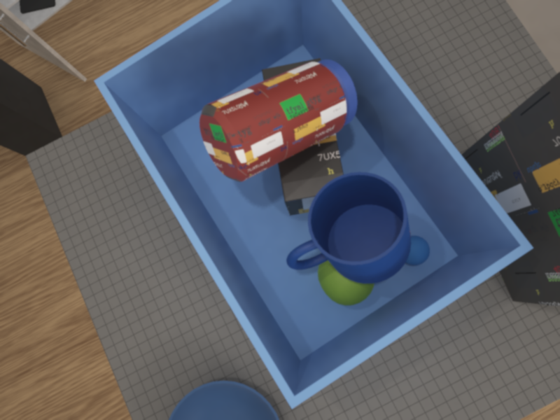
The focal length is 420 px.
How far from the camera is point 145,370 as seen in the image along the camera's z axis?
552 millimetres

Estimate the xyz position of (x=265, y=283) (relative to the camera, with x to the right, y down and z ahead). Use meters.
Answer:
(-0.019, 0.097, 0.555)

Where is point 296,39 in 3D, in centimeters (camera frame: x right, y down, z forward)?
(2.3, -23.8, 58.4)

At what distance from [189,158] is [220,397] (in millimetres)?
322

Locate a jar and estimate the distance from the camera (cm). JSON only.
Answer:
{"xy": [277, 117], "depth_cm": 37.3}

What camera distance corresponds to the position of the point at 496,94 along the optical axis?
0.575m

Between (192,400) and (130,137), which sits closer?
(130,137)

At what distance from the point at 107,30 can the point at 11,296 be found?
106.5 centimetres

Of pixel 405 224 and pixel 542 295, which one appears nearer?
pixel 405 224

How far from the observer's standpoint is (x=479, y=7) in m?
0.598

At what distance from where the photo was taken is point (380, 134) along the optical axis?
1.760ft

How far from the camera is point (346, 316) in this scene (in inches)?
21.26

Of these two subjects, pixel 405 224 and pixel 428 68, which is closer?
pixel 405 224

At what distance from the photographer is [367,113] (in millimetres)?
535

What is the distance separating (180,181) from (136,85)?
0.120 metres

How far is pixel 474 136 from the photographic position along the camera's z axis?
1.863 feet

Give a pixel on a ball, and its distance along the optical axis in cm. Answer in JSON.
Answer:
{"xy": [418, 250], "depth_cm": 51.0}

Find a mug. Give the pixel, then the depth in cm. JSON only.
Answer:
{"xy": [357, 229], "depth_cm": 45.6}

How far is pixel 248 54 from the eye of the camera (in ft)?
1.793

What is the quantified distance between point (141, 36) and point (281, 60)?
4.078ft
